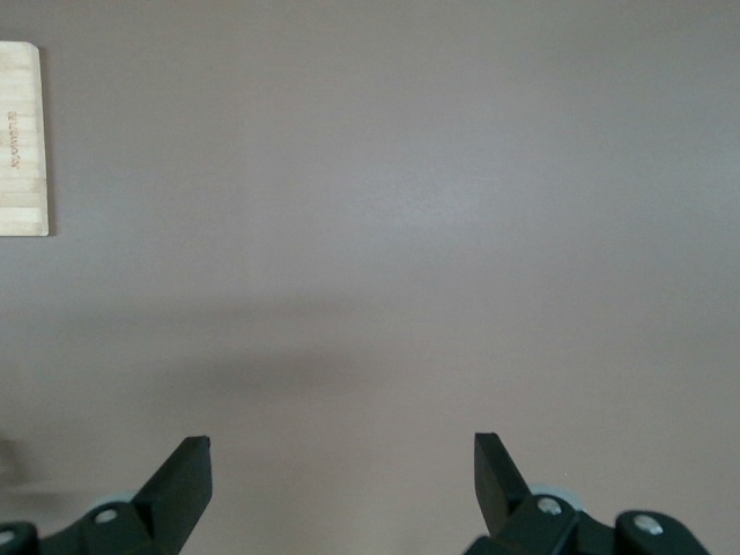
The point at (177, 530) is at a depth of 4.9 inches.
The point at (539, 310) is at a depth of 24.0 inches.
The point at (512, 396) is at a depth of 24.4 inches.
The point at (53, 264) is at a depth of 23.1 inches.
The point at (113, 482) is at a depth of 24.2 inches.
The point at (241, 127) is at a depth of 22.8 inches.
